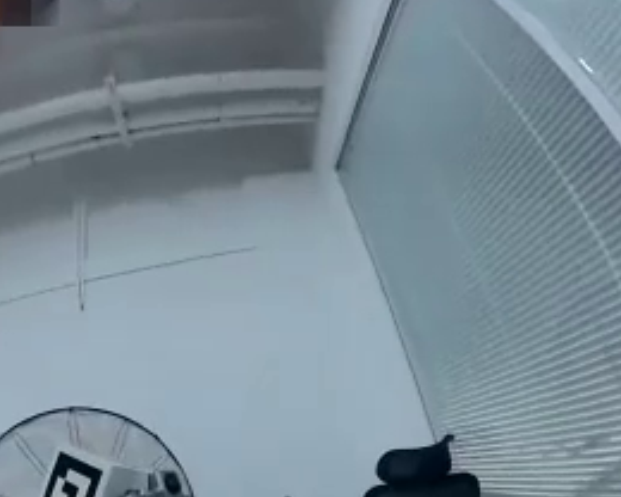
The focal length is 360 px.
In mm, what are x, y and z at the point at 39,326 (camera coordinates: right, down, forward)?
(-1302, 299, 1487)

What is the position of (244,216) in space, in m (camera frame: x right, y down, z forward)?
(-0.344, -0.175, 1.938)

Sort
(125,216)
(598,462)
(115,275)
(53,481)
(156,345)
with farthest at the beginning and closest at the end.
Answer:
(125,216)
(115,275)
(156,345)
(598,462)
(53,481)

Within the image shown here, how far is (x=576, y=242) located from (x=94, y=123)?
1961 millimetres

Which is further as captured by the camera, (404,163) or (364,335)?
(364,335)

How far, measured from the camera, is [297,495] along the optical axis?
1176mm

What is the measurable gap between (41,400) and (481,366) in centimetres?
178.2

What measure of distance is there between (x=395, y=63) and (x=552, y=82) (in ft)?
2.234

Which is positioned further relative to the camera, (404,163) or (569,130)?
(404,163)

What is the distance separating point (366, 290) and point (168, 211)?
44.08 inches

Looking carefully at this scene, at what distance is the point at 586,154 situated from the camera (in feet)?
2.139

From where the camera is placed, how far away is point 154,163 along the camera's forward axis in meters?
2.107

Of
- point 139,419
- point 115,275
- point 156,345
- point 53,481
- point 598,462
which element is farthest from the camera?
point 115,275

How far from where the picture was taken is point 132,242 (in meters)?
1.788

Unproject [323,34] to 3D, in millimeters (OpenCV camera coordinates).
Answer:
(58, -1072, 1783)

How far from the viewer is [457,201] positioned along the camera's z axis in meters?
1.070

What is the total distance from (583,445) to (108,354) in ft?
5.776

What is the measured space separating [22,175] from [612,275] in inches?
110.29

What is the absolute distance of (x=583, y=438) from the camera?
63.6 centimetres

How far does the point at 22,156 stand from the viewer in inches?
62.49

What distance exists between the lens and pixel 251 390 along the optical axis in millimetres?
1408

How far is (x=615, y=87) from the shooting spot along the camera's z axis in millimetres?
563

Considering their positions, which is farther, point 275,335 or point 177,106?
point 177,106
